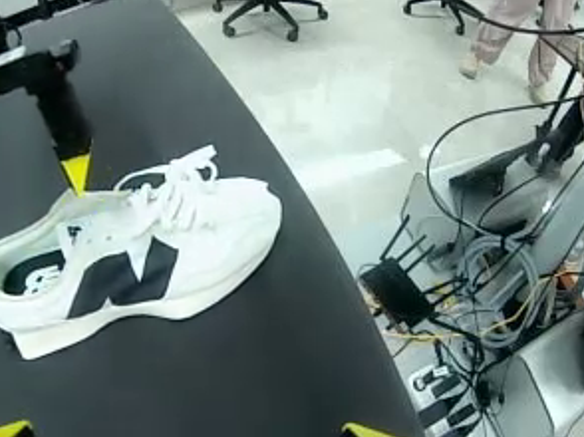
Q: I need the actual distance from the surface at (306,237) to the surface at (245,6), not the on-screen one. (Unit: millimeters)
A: Straight line: 2144 mm.
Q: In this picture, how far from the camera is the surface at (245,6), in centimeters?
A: About 217.2 cm.
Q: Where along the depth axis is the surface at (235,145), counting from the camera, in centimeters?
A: Approximately 50.6 cm.
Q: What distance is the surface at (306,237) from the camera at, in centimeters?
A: It's roughly 42.7 cm from the lens.
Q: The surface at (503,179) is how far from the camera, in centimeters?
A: Roughly 108.8 cm.
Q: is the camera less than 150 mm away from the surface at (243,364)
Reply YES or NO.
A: NO
